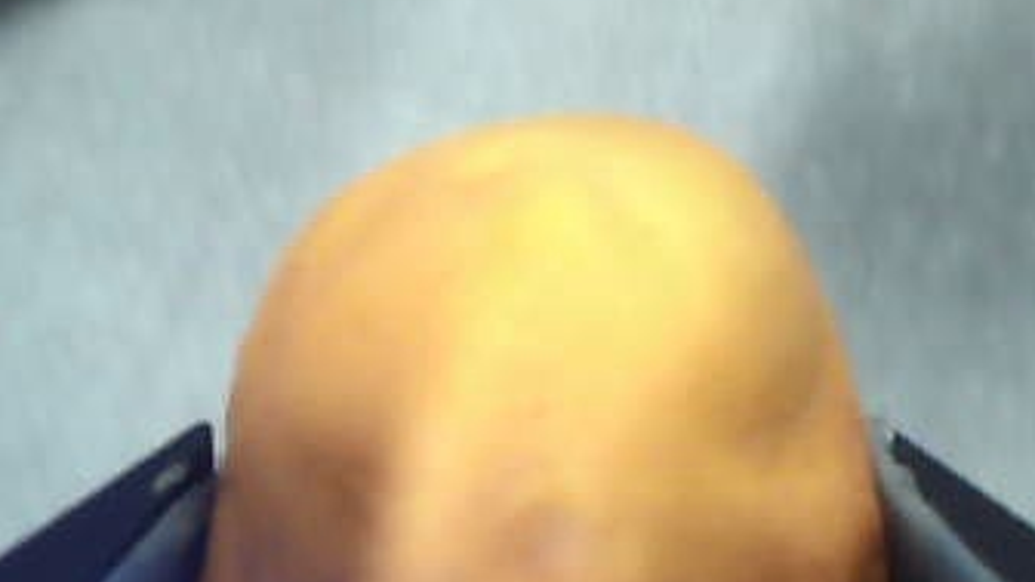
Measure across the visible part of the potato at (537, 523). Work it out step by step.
True size ≈ 5.5 cm
Opposite edges: (213, 520), (881, 527)
Size in pixels = √((881 − 213)² + (527 − 520)²) = 668 px
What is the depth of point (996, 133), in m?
0.294
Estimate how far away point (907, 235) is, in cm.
29.3
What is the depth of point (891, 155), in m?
0.295
